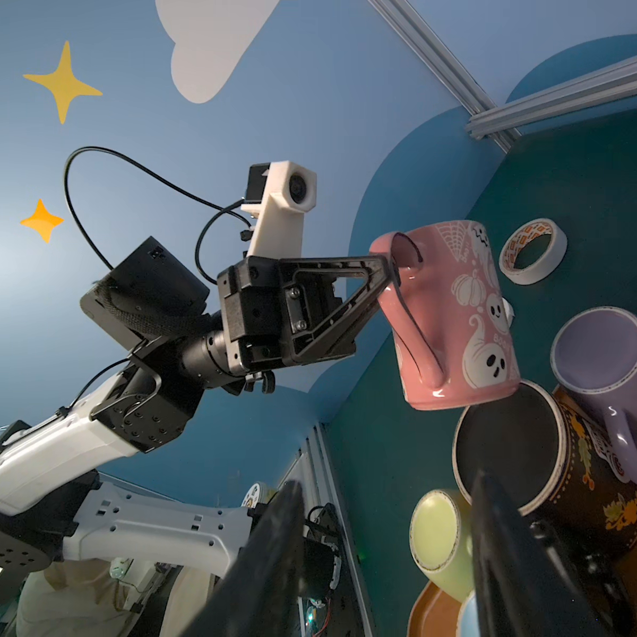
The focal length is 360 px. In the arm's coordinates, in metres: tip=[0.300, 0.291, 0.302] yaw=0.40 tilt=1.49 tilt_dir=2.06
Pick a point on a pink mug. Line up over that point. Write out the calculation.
Pink mug: at (458, 308)
Going straight down, the gripper lands: right of the picture
Error right in the picture: about 0.009 m, after correcting for the viewing angle (in raw pixels, the point is left of the landing spot)
Error up in the picture: about 0.141 m
Picture right, in the arm's axes = (cos(yaw), sin(yaw)) = (cos(0.40), sin(0.40)) = (0.921, 0.389)
Picture up, in the arm's axes = (-sin(yaw), cos(yaw)) = (-0.389, 0.921)
Move = error right * picture right + error up * picture up = 0.009 * (0.921, 0.389) + 0.141 * (-0.389, 0.921) = (-0.047, 0.133) m
Goal = tip + move = (0.300, 0.291) + (-0.047, 0.133) = (0.253, 0.424) m
Length of the move = sqrt((-0.047)^2 + 0.133^2) = 0.141 m
Lined up already (within 0.02 m)? 0.141 >= 0.02, so no
